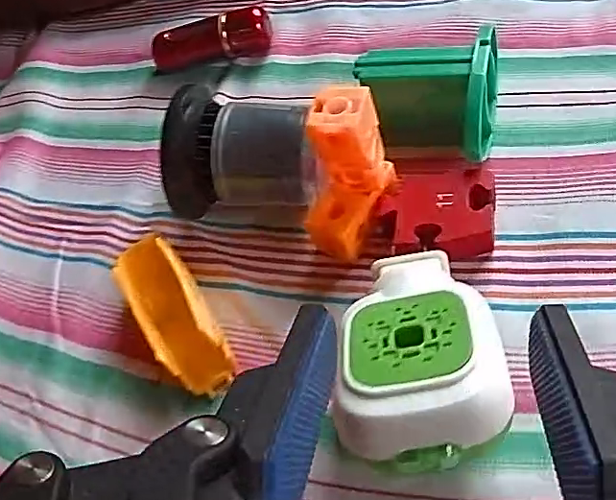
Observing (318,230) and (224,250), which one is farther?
(224,250)

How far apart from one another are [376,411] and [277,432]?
0.07 metres

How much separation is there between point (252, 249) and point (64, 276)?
99 mm

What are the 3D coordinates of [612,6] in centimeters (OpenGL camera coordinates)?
(15.8, 12.7, -26.0)

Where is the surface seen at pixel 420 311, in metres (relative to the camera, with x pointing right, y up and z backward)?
(0.033, -0.018, -0.172)

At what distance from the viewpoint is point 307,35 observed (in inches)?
12.55

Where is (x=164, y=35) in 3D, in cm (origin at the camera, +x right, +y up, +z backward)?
(-8.7, 12.0, -32.1)

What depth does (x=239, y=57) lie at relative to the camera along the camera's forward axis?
324 mm

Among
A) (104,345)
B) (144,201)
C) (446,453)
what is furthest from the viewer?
(144,201)

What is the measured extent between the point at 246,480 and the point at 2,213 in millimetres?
288

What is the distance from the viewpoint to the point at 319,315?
12.0 cm

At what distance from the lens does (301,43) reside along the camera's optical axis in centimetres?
31.7

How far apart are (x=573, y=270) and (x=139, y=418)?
177 mm

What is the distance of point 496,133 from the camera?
24.6cm

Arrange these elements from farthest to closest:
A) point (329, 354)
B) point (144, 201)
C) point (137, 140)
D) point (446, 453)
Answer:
point (137, 140), point (144, 201), point (446, 453), point (329, 354)

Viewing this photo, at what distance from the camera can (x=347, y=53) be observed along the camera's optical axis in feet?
0.99

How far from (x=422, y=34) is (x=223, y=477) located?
0.869 feet

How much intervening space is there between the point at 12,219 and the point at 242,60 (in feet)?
0.53

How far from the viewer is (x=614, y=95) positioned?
9.21 inches

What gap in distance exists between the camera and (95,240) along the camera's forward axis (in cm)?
28.0

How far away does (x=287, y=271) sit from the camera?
24.3 cm

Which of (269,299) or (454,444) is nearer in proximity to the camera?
(454,444)

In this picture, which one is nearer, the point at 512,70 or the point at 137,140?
the point at 512,70
